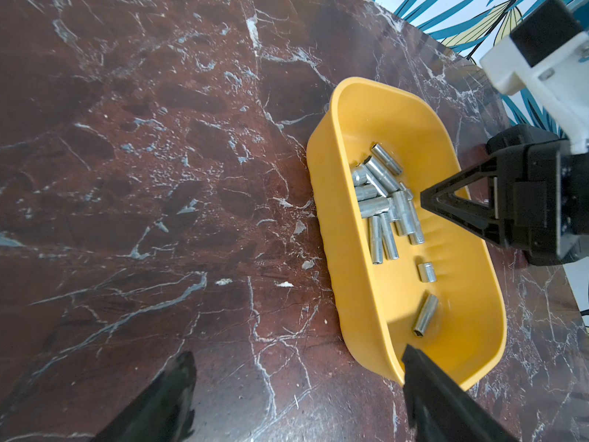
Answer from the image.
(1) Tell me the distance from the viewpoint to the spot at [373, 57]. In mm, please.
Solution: 361
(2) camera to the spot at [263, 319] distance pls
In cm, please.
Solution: 18.9
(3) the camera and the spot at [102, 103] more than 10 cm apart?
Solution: Yes.
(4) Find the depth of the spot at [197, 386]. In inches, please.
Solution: 6.3
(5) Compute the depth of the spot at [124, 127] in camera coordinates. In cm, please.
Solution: 17.9
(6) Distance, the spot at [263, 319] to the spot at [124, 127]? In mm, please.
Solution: 165
